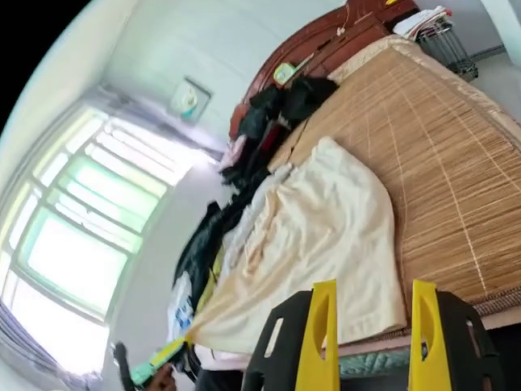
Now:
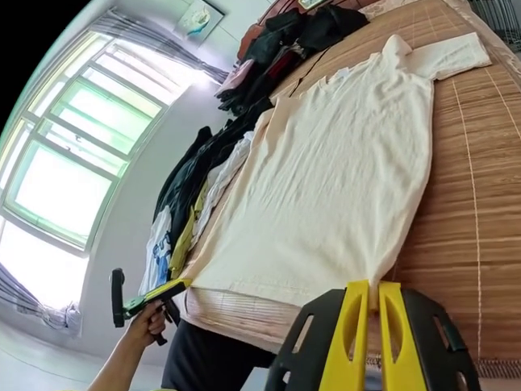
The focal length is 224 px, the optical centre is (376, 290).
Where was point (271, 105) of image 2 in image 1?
[270, 173]
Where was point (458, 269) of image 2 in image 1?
[449, 237]
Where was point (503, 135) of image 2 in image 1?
[465, 144]
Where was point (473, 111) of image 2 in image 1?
[438, 136]
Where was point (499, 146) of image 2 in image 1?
[463, 153]
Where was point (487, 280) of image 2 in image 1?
[474, 237]
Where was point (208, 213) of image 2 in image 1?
[227, 273]
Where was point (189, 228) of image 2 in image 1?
[210, 290]
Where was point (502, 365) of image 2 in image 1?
[507, 294]
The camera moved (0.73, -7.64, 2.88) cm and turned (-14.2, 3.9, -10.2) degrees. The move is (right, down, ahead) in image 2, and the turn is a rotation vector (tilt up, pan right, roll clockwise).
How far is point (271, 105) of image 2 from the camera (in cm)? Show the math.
Match in image 1: (270, 173)
Lens distortion: too large to triangulate
Estimated depth ~ 76.4 cm
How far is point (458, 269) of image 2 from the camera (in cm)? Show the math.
Match in image 1: (449, 237)
Lens distortion: small
Without the rotation = (449, 237) rotated by (14.2, -3.9, 10.2) degrees = (452, 190)
Parallax in y = 190 - 269 = -79 px
Pixels from centre = 190 - 290 = -100 px
Depth = (focal length * move down - pixels from centre * move ahead) / parallax = (224 * (-7.64) - (-100) * 2.88) / (-79) = (-1711.36 - (-288)) / (-79) = -1423.36 / (-79) = 18.0 cm
